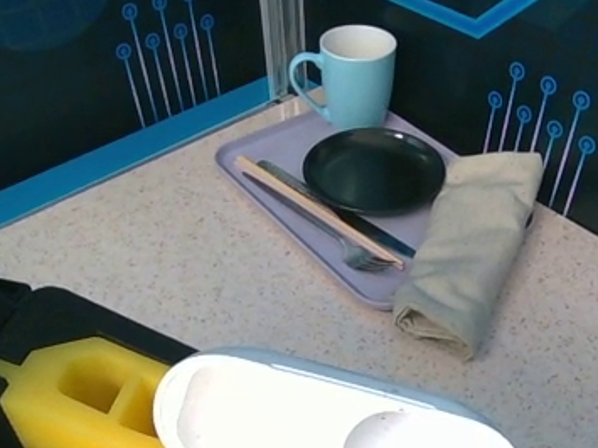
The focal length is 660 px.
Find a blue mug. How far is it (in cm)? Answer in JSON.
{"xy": [351, 71], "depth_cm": 70.0}
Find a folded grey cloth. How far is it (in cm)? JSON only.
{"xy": [477, 238], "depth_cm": 61.2}
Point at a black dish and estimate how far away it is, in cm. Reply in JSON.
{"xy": [371, 169], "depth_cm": 71.4}
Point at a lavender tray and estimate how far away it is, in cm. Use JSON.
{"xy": [270, 155], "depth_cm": 73.7}
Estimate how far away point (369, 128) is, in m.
0.74
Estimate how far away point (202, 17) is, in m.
0.78
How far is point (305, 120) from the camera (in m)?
0.78
